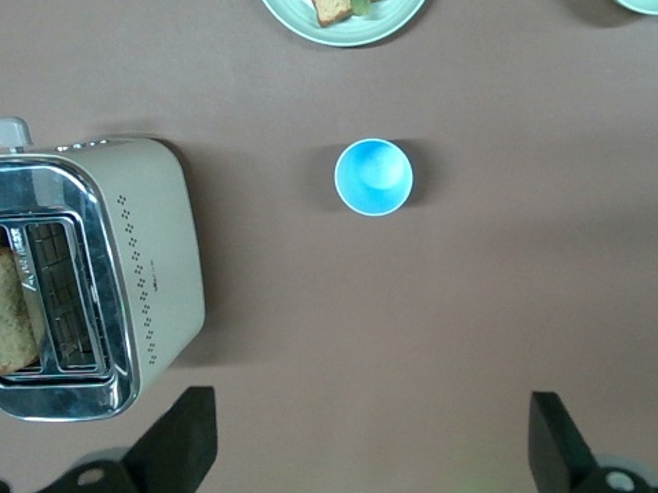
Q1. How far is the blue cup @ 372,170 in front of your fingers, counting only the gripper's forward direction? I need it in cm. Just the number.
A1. 43.0

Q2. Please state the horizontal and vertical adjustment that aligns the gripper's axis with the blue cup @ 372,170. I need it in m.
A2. left 0.028 / up 0.077

